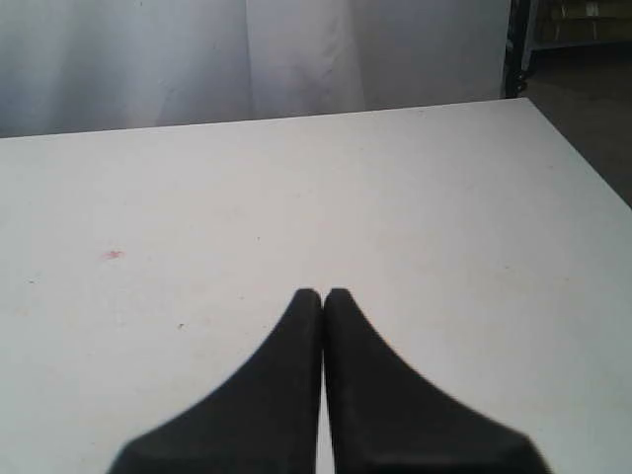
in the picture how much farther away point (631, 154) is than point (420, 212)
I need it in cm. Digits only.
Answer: 130.4
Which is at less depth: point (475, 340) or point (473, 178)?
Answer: point (475, 340)
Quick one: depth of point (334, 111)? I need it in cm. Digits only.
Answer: 78.6
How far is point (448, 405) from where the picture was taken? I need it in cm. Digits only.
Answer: 6.7
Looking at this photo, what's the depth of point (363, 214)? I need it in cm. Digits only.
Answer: 47.0
